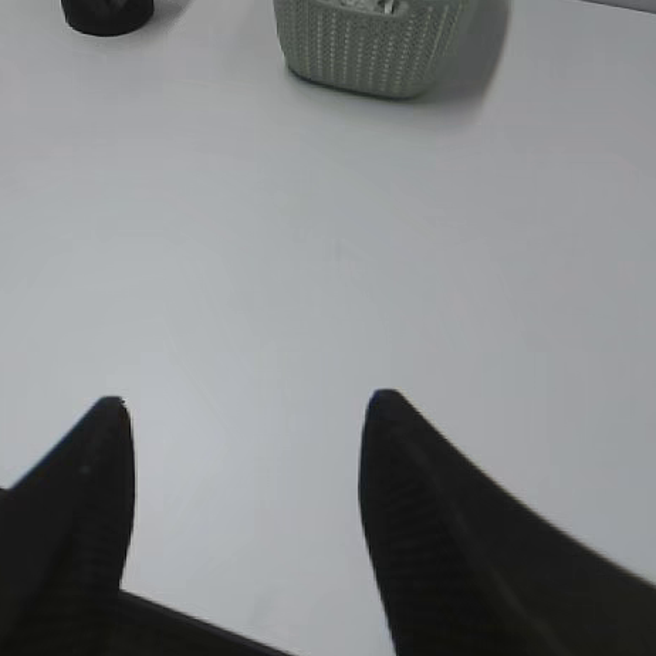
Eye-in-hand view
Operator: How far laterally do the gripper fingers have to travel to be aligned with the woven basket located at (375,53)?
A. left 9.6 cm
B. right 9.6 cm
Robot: B.
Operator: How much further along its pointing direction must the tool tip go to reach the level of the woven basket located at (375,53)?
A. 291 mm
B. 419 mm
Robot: B.
